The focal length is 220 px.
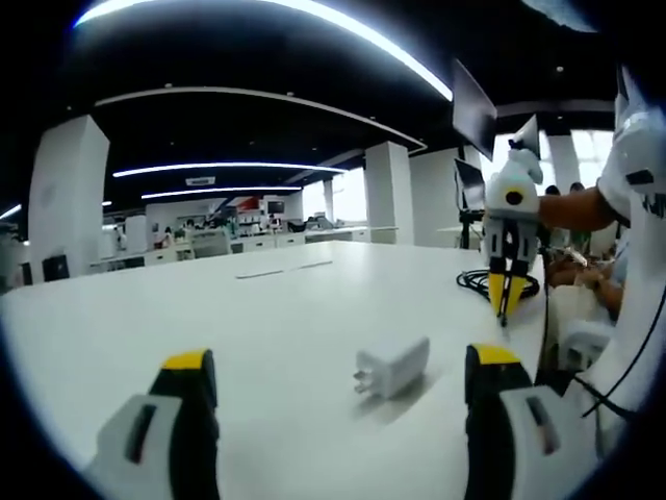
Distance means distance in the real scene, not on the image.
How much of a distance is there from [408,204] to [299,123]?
2816mm

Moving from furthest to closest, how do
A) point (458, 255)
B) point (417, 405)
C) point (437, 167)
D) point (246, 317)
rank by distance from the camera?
point (437, 167)
point (458, 255)
point (246, 317)
point (417, 405)

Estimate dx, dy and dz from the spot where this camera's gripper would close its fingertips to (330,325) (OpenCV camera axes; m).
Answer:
(-0.005, 0.045, 0.136)

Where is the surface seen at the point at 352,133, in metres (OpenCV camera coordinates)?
(0.314, -2.349, 4.054)

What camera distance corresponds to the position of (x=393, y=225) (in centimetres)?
435.0

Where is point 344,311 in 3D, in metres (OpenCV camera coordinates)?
(0.011, 0.089, 0.300)

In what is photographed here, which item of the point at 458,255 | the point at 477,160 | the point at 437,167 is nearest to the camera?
the point at 458,255

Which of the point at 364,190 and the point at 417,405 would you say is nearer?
the point at 417,405

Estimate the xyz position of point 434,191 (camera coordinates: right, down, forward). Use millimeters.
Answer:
(2376, -1400, 4841)

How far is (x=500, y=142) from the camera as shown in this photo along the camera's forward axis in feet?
10.344

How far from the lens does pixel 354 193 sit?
233.72 inches

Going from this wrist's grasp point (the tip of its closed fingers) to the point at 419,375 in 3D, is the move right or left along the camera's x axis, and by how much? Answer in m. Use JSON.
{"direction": "right", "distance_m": 0.070}

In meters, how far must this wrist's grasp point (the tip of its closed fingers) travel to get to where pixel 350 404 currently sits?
0.060

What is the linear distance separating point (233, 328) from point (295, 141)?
15.070 feet

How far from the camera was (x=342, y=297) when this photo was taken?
36.4 cm

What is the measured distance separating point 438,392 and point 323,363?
4.13 inches

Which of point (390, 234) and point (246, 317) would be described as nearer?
point (246, 317)

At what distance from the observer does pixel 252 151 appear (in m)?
4.240

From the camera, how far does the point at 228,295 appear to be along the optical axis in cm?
39.2

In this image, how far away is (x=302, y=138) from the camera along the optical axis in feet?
13.231

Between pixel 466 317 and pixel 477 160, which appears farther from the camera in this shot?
pixel 477 160

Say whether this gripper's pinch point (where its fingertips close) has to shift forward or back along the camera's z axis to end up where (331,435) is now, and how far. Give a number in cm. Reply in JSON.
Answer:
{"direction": "back", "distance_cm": 2.7}

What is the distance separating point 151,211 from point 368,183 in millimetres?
6412

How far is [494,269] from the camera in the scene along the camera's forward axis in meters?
0.214

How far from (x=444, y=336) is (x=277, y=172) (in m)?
6.089

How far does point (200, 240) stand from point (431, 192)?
16.272 feet

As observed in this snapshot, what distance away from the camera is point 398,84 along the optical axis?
95.36 inches
